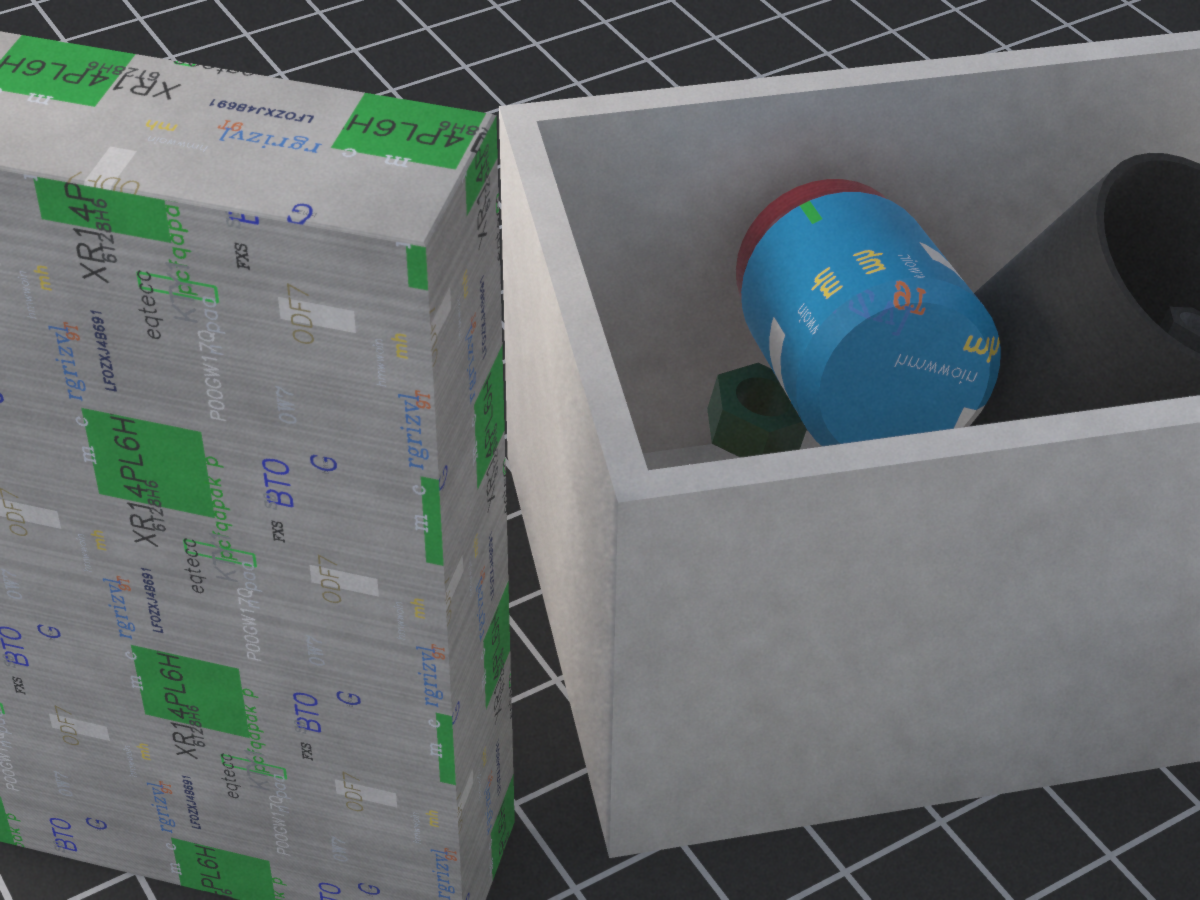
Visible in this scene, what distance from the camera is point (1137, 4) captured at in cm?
112.4

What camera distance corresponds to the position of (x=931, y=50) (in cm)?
109.1

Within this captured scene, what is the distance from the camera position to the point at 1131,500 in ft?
2.16

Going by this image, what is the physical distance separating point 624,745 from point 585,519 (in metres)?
0.07

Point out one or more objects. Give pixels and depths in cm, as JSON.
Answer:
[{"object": "jar", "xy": [863, 316], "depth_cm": 69.5}]

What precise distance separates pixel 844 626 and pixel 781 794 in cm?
8.3

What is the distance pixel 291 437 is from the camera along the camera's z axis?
55.6cm

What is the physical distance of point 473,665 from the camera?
631 millimetres

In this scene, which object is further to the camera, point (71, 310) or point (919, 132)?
point (919, 132)

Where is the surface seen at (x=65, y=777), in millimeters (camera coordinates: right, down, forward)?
(-172, 105, 693)

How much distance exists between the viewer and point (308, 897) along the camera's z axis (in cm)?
70.3

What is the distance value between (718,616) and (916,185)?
22.5 cm

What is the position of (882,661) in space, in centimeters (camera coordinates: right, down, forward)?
(9.0, 6.7, 68.7)

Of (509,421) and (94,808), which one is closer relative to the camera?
(94,808)

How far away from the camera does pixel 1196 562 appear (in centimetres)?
68.5

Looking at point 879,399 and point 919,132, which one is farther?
point 919,132

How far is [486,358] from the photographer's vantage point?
1.891 ft

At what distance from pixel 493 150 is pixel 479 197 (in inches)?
0.53
